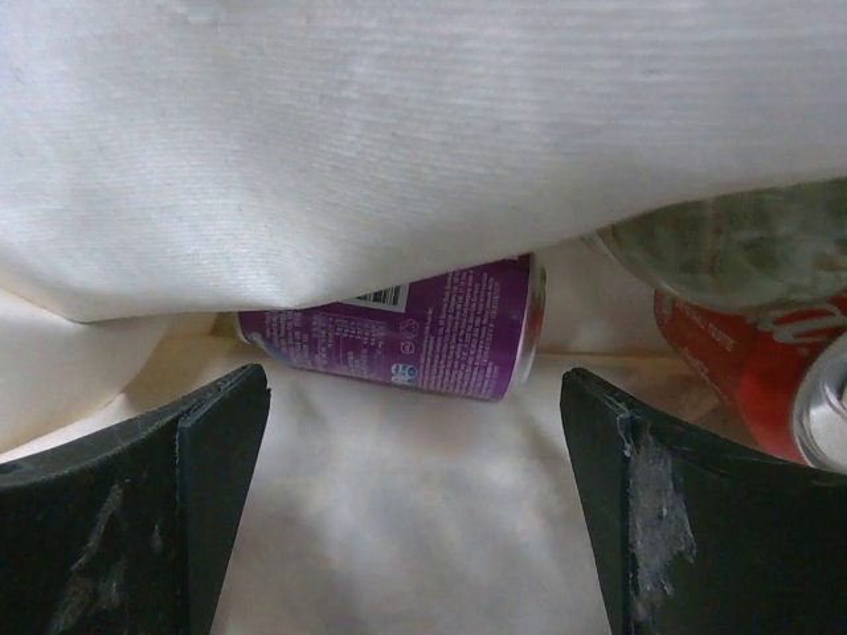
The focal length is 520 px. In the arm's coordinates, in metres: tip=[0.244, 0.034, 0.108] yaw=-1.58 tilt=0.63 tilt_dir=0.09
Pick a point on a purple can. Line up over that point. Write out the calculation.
Purple can: at (457, 331)
Going straight down, the gripper lands at: (432, 334)
Error right in the picture ≈ 0.009 m
Error up in the picture ≈ 0.001 m
Picture right, in the arm's axes = (cos(yaw), sin(yaw)) = (cos(-1.58), sin(-1.58)) = (-0.009, -1.000)
Picture up, in the arm's axes = (-sin(yaw), cos(yaw)) = (1.000, -0.009)
Move = error right · picture right + error up · picture up = 0.009 · (-0.009, -1.000) + 0.001 · (1.000, -0.009) = (0.001, -0.009) m
Target = tip + move = (0.244, 0.034) + (0.001, -0.009) = (0.245, 0.025) m
Distance to move = √(0.001² + (-0.009)²) = 0.009 m
Lined up before the move (within 0.02 m)? 0.009 < 0.02, so yes
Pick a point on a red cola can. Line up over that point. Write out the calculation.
Red cola can: at (777, 364)
Going straight down, the gripper lands at: (432, 334)
Error right in the picture ≈ 0.097 m
Error up in the picture ≈ 0.006 m, after correcting for the viewing angle (in raw pixels, the point is below the landing spot)
Picture right, in the arm's axes = (cos(yaw), sin(yaw)) = (cos(-1.58), sin(-1.58)) = (-0.009, -1.000)
Picture up, in the arm's axes = (-sin(yaw), cos(yaw)) = (1.000, -0.009)
Move = error right · picture right + error up · picture up = 0.097 · (-0.009, -1.000) + 0.006 · (1.000, -0.009) = (0.005, -0.097) m
Target = tip + move = (0.244, 0.034) + (0.005, -0.097) = (0.249, -0.063) m
Distance to move = √(0.005² + (-0.097)²) = 0.097 m
Lined up before the move (within 0.02 m)? 0.097 ≥ 0.02, so no
